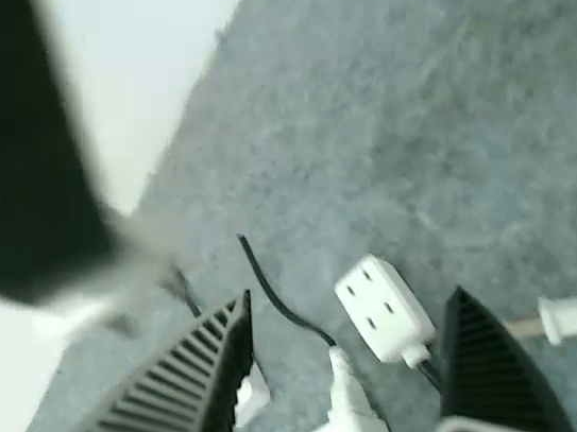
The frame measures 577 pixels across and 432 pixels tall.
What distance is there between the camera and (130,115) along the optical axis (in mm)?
513

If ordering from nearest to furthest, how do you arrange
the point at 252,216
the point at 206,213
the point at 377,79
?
1. the point at 377,79
2. the point at 252,216
3. the point at 206,213

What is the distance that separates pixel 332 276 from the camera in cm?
28.7

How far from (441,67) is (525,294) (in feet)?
0.524

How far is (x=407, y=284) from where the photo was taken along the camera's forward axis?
24.8 centimetres

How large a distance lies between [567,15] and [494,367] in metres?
0.239

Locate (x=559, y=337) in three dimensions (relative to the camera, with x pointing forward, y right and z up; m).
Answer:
(0.176, 0.101, -0.045)

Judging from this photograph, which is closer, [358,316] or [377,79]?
[358,316]

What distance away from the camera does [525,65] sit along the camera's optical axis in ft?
0.855

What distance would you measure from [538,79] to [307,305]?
0.179 meters

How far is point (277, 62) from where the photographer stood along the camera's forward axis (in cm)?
45.3

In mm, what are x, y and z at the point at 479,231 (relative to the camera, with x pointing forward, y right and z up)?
(235, 95, -8)

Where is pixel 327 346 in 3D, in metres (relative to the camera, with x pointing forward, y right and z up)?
(0.266, 0.022, -0.073)

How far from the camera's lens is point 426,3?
0.341 m

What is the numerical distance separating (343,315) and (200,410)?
195 mm

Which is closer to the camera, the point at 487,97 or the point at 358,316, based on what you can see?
the point at 358,316

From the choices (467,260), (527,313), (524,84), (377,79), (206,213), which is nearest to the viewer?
(527,313)

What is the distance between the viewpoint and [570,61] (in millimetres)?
243

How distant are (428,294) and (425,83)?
0.142 metres

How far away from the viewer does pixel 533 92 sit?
24.9 centimetres

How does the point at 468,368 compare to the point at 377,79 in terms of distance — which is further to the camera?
the point at 377,79

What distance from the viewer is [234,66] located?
0.513 metres

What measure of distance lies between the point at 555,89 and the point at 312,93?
7.46 inches
